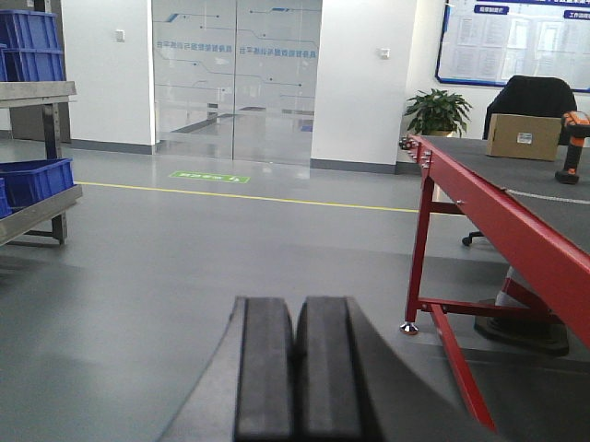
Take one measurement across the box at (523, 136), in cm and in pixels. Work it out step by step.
Physical span ≈ 23.2 cm
Edges: (489, 134), (557, 139)
Apparent span = √((557 − 489)² + (139 − 134)²) = 68 px
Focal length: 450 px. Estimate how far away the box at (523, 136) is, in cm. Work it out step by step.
Depth = focal length × physical span ÷ apparent span = 450 × 23.2 ÷ 68 = 153.5 cm
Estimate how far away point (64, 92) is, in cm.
219.2
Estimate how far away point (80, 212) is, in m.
3.036
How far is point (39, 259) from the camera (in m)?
2.304
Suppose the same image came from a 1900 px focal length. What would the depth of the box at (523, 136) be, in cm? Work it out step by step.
Depth = focal length × physical span ÷ apparent span = 1900 × 23.2 ÷ 68 = 648.2 cm
